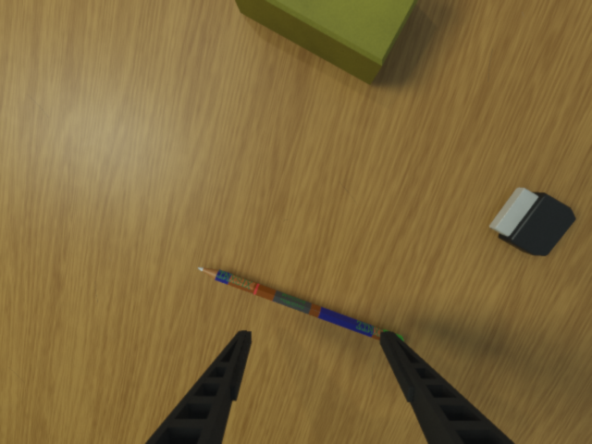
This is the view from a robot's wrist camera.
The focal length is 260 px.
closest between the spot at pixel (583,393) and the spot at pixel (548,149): spot at pixel (548,149)
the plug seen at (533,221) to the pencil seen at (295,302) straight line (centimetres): 13.7
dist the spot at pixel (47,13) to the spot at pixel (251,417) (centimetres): 28.0
